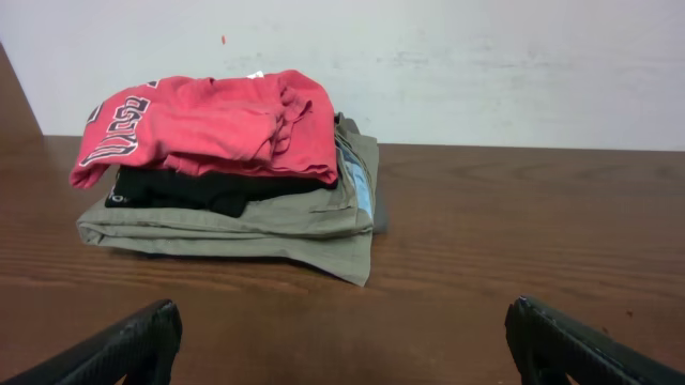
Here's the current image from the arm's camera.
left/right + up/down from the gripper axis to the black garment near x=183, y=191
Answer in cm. 15.3 cm left, then 7.1 cm down.
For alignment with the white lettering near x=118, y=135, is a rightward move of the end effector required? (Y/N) N.
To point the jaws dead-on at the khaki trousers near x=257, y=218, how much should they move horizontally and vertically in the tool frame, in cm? 8.5 cm left, then 9.7 cm down.
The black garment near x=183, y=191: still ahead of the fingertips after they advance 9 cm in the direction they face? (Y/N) Y.
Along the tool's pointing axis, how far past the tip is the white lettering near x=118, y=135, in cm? 25.7 cm.
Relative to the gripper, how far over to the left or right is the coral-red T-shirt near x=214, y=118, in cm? 12.9 cm left.
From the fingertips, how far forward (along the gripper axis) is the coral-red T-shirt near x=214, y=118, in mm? 268 mm.
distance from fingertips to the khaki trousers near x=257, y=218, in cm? 25.4 cm.
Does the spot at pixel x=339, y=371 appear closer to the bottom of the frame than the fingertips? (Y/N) Y.
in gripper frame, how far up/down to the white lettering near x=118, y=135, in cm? 2.6 cm down.
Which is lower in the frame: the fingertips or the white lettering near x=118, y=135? The fingertips.
